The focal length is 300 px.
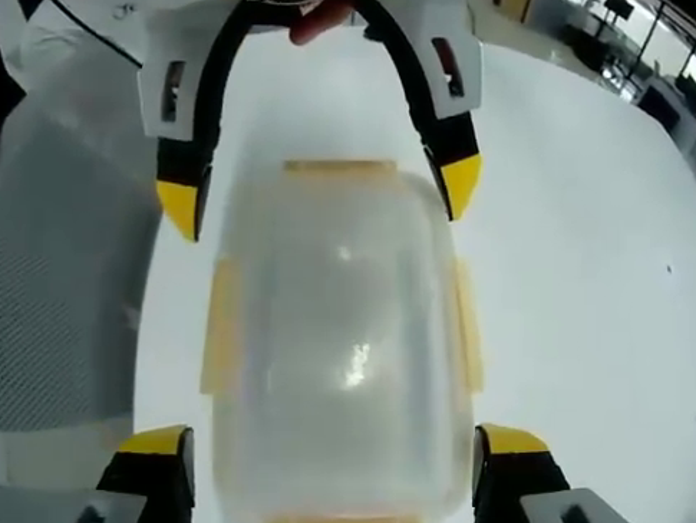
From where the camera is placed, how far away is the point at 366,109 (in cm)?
29.9

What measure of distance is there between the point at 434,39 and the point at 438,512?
0.810 ft

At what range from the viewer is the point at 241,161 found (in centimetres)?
26.2

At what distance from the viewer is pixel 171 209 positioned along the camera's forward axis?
0.13 m

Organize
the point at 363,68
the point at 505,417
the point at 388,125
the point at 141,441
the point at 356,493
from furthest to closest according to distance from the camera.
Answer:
the point at 363,68 → the point at 388,125 → the point at 505,417 → the point at 356,493 → the point at 141,441

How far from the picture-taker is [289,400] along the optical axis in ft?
0.57

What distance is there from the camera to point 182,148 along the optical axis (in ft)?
0.36

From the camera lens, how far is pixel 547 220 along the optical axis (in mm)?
244

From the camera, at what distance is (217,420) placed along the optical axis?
0.17 meters

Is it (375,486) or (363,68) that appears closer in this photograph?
(375,486)

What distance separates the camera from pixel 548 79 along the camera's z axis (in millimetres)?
403

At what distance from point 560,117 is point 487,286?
34.9 centimetres

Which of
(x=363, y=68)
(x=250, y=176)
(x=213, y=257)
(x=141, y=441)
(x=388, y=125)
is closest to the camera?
(x=141, y=441)

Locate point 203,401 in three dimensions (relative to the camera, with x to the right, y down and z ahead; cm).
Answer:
(-9.6, 9.2, 17.0)

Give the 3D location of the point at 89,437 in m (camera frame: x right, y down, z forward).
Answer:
(-0.191, 0.126, 0.134)

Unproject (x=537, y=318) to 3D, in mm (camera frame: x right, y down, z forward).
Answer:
(148, 41, 201)

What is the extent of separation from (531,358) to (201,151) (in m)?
0.24

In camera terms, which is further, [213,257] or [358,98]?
[358,98]

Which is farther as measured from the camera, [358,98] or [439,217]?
[358,98]

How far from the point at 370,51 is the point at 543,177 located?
30.0 centimetres

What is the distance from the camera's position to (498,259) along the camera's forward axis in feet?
0.73

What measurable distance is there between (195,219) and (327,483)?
0.17m

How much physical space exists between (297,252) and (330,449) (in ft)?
0.45
